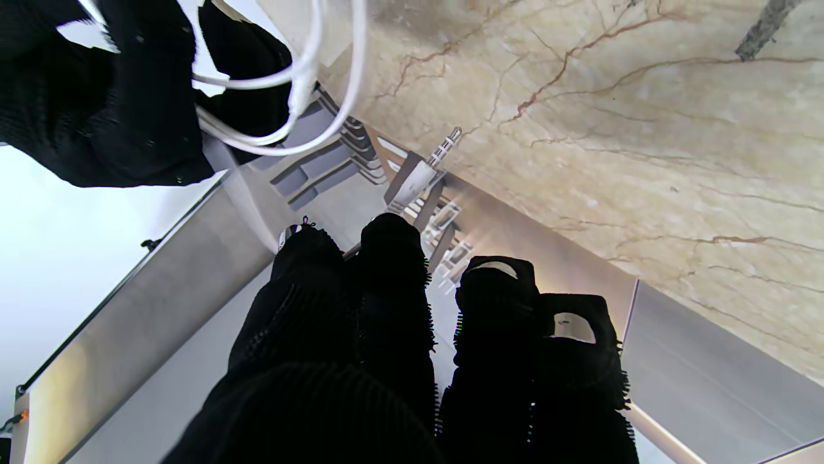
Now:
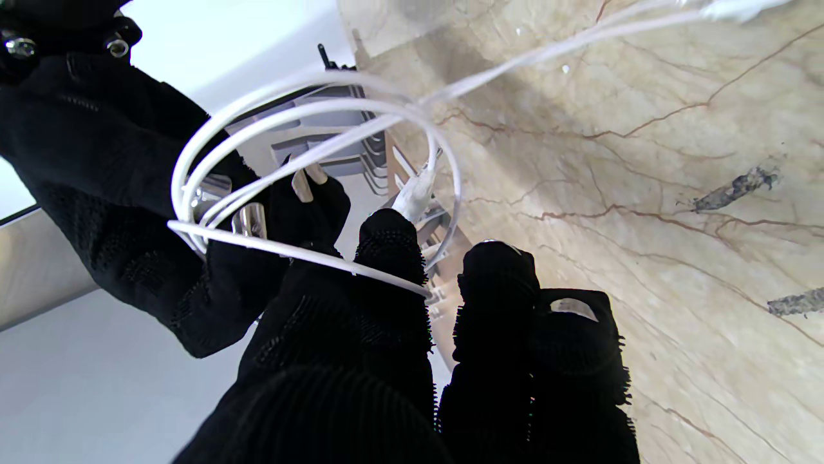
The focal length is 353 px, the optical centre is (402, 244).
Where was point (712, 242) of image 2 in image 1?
[660, 25]
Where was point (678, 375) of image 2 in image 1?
[704, 193]
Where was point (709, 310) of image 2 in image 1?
[694, 101]
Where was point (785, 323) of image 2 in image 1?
[761, 62]
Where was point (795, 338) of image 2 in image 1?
[777, 71]
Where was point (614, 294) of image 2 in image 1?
[613, 148]
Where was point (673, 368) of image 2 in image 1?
[695, 189]
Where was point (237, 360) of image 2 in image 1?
hidden
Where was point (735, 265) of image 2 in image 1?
[691, 35]
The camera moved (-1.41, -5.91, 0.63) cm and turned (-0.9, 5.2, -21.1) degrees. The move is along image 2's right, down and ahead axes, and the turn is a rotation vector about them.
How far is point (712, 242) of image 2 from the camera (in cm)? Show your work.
In image 1: (660, 25)
Lens distortion: small
Corrected for the turn = (660, 25) rotated by (0.9, -5.2, 21.1) degrees = (673, 128)
Disparity in y = 128 − 242 = -114 px
Pixels from centre = 128 − 244 = -116 px
Depth = (focal length × move down − pixels from centre × move ahead) ÷ disparity = (353 × (-5.91) − (-116) × 0.63) ÷ (-114) = (-2086.23 − (-73.08)) ÷ (-114) = -2013.15 ÷ (-114) = 17.7 cm
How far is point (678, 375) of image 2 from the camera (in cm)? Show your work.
In image 1: (704, 193)
Lens distortion: small
Corrected for the turn = (704, 193) rotated by (0.9, -5.2, 21.1) degrees = (652, 290)
Disparity in y = 290 − 375 = -85 px
Pixels from centre = 290 − 244 = 46 px
Depth = (focal length × move down − pixels from centre × move ahead) ÷ disparity = (353 × (-5.91) − 46 × 0.63) ÷ (-85) = (-2086.23 − 28.98) ÷ (-85) = -2115.21 ÷ (-85) = 24.9 cm
